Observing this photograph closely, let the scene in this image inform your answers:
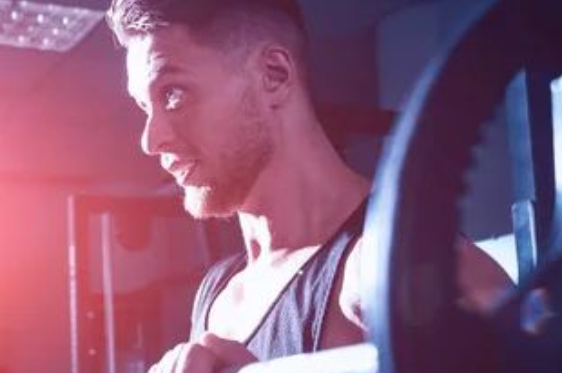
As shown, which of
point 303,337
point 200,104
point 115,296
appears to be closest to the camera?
point 303,337

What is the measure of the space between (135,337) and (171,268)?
1.80 meters

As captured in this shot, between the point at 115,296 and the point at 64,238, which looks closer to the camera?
the point at 115,296

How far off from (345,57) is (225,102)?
10.6 feet

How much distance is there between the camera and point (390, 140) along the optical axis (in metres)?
0.49

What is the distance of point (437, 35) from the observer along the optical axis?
4.03 meters

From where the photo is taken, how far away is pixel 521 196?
1.21m

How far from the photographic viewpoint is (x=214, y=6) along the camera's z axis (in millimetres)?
1279

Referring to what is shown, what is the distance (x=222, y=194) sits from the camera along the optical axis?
51.0 inches

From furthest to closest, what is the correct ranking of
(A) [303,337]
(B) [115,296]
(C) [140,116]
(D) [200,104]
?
1. (C) [140,116]
2. (B) [115,296]
3. (D) [200,104]
4. (A) [303,337]

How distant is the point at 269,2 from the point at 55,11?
9.20ft

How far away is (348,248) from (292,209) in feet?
0.87

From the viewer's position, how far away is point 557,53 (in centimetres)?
53

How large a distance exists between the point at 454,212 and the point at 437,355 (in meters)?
0.07

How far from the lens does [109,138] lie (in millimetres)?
5486

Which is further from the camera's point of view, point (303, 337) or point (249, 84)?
point (249, 84)

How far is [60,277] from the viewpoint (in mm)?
5418

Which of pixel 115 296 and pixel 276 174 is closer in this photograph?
pixel 276 174

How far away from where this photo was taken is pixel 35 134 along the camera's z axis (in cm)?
537

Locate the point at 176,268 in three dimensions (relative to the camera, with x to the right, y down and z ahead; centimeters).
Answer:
(-69, 54, 606)

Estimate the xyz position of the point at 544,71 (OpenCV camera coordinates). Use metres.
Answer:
(0.15, -0.06, 0.54)

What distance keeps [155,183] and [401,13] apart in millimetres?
2486

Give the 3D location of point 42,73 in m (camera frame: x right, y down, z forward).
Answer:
(-1.18, -0.56, 4.56)
